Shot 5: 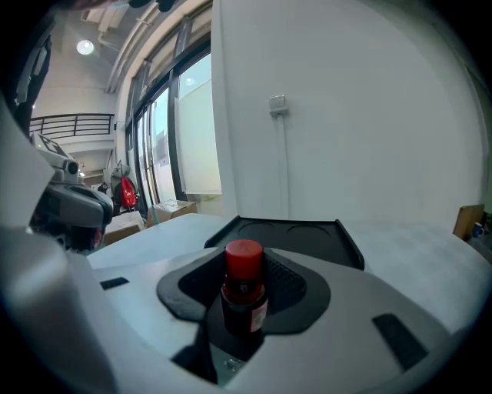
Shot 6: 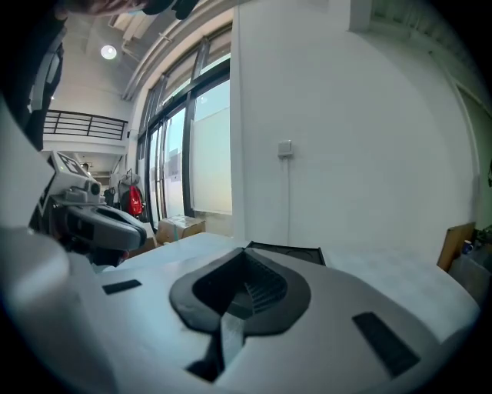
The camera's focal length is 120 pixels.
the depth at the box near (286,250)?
35.4 centimeters
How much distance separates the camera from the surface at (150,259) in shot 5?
23.8 centimeters
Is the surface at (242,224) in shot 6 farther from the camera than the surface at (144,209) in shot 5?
No
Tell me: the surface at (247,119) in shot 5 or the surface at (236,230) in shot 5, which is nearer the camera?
The surface at (236,230) in shot 5
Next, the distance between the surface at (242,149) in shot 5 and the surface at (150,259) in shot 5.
58.9 centimeters
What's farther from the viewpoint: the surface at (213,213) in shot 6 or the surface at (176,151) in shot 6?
The surface at (176,151) in shot 6
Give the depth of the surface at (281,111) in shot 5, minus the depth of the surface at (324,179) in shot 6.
-10.0 centimeters
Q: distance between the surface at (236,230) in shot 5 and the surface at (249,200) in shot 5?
38.0 centimeters
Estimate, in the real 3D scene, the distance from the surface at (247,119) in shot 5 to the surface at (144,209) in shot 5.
278.5 centimeters
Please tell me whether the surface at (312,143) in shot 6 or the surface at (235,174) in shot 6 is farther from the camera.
The surface at (235,174) in shot 6
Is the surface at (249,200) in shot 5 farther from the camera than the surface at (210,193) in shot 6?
No
